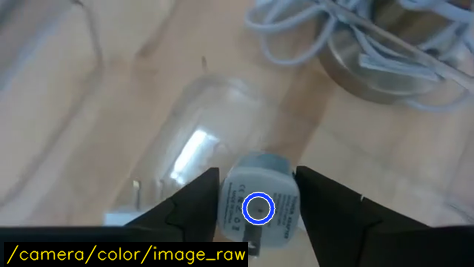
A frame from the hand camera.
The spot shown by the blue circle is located 2.5 cm from the end effector's fingertips.
